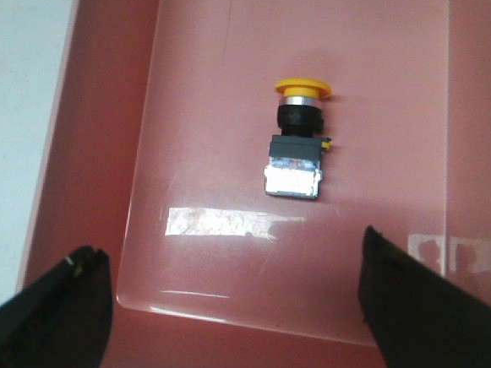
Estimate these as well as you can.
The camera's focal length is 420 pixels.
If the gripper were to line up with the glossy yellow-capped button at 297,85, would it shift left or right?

right

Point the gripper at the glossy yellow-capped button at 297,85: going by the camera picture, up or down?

up

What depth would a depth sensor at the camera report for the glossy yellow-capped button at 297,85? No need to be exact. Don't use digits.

eleven inches

